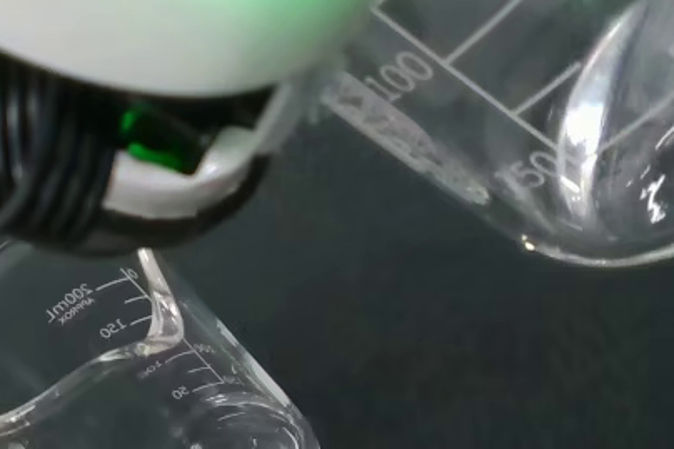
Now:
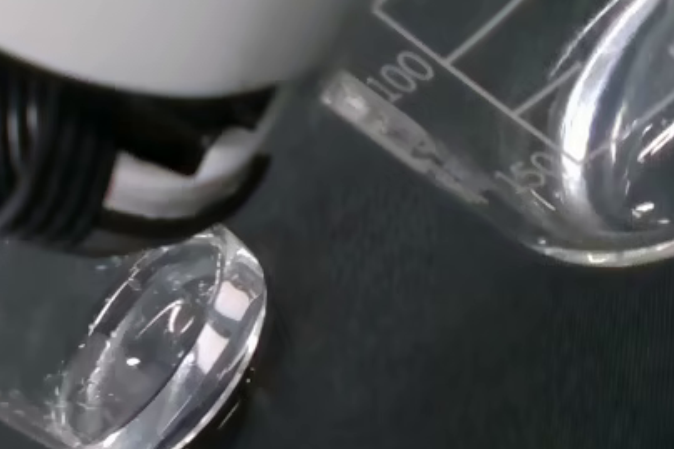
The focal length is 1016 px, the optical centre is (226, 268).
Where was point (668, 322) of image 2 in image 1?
out of view
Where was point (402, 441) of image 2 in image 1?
out of view
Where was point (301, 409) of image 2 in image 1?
out of view
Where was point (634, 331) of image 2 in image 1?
out of view
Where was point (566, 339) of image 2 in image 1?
out of view
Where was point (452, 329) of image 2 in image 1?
out of view
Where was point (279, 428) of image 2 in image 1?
out of view
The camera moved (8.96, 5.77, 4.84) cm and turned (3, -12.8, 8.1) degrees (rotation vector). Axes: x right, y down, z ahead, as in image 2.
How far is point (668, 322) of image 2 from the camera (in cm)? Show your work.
In image 1: out of view, so can't triangulate
Estimated depth ~ 14.9 cm
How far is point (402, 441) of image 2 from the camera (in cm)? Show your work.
In image 1: out of view, so can't triangulate
Estimated depth ~ 17.3 cm
